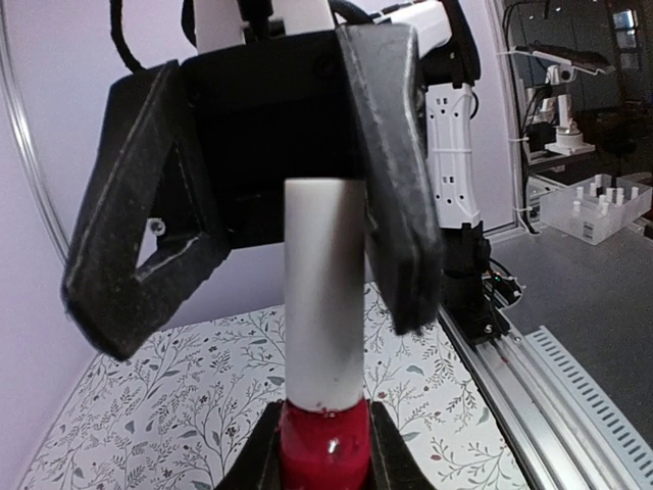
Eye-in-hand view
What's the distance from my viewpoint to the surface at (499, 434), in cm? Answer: 30.4 cm or so.
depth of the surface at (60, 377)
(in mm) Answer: The depth is 539 mm.
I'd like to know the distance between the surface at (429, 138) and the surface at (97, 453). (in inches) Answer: Somewhere around 26.3 in.
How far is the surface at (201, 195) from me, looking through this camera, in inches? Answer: About 3.9 in.
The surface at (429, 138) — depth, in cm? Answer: Roughly 43.3 cm from the viewpoint.
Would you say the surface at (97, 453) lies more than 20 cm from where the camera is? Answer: Yes.
